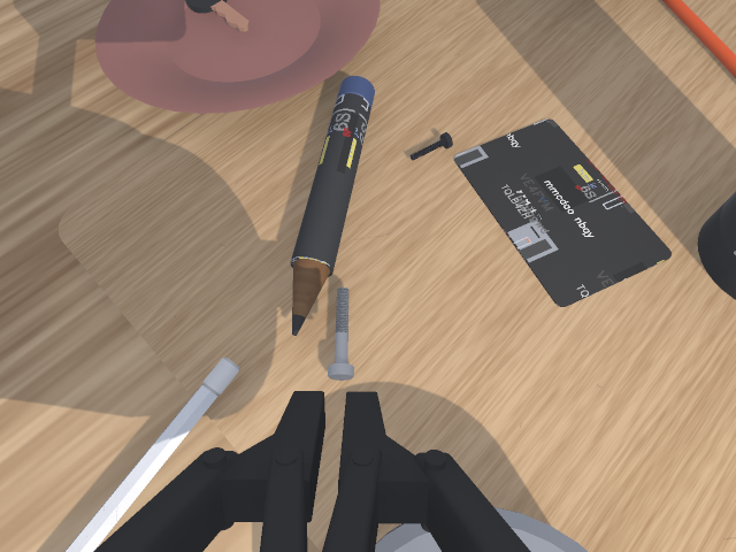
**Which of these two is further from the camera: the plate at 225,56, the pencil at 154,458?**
The plate.

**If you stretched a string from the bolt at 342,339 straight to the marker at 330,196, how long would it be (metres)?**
0.060 metres.

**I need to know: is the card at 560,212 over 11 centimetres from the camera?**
Yes.

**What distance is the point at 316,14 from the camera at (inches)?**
10.6 inches.

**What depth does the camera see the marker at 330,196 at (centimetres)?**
19.2 centimetres.

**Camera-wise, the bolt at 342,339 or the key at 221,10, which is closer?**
The bolt.

